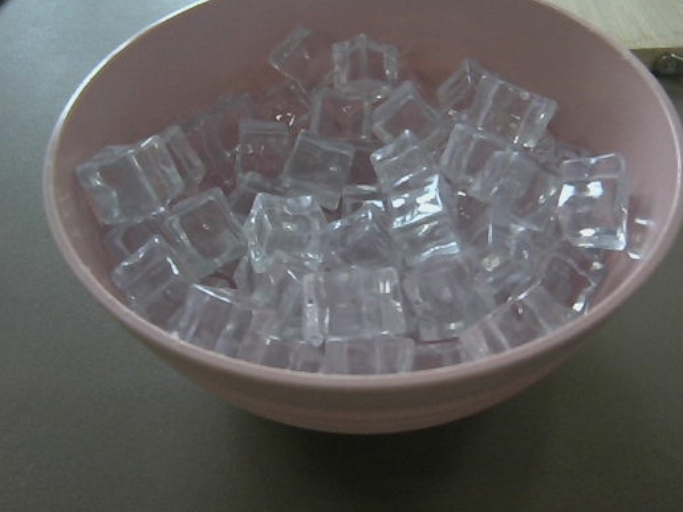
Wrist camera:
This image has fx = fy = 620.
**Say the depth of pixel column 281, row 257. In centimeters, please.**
Roughly 20.6 centimeters from the viewpoint.

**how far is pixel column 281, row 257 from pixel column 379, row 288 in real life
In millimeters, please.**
About 38 millimeters apart.

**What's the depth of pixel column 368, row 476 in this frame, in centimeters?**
22.1 centimeters from the camera.

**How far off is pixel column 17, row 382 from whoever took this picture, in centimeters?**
It's 25.3 centimeters away.

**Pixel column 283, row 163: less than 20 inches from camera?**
Yes

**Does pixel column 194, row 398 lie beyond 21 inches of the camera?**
No

